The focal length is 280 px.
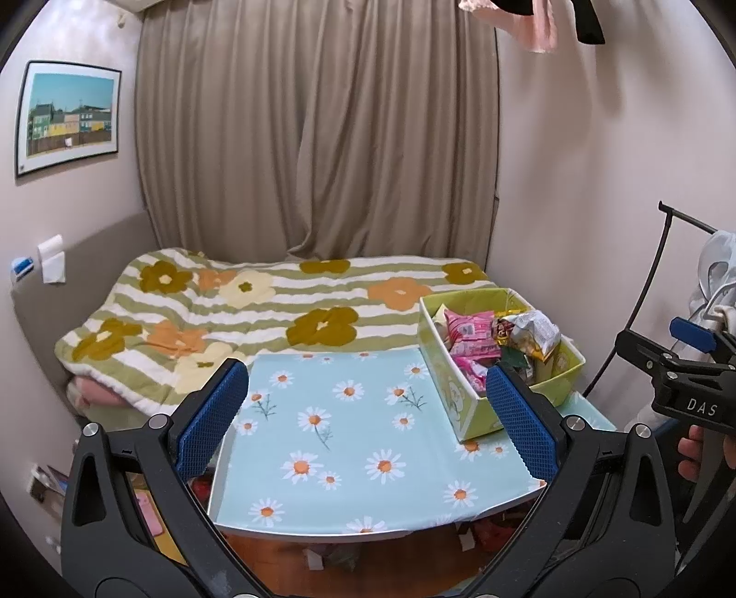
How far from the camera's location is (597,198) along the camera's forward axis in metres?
0.743

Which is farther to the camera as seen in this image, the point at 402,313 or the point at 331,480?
the point at 402,313

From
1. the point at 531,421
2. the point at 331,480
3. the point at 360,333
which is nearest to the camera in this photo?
the point at 531,421

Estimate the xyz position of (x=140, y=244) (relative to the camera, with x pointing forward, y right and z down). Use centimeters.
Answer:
(122.9, -128.5, -21.5)

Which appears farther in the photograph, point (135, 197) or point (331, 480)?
point (135, 197)

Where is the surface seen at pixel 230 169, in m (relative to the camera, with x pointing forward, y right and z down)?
(1.426, -0.793, -0.656)

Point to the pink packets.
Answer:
(468, 338)

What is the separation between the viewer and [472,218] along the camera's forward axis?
5.144 feet

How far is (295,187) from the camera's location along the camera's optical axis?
1496mm

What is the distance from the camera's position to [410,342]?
98.8 cm

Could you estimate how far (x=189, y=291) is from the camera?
1.176 m

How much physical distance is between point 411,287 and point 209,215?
4.205ft

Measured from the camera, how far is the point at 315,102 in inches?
50.96

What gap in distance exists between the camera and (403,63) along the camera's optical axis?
1243 millimetres

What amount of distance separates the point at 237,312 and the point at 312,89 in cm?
120.8

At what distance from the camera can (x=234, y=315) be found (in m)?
1.093

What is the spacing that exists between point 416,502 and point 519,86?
1.641 metres

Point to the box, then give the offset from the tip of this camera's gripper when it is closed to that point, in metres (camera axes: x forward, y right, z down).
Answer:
[453,394], offset (0.313, 0.148, 0.157)

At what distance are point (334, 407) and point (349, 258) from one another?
1.283 meters

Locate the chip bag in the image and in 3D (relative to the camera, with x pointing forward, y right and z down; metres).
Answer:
[534, 331], at (0.444, 0.301, 0.088)
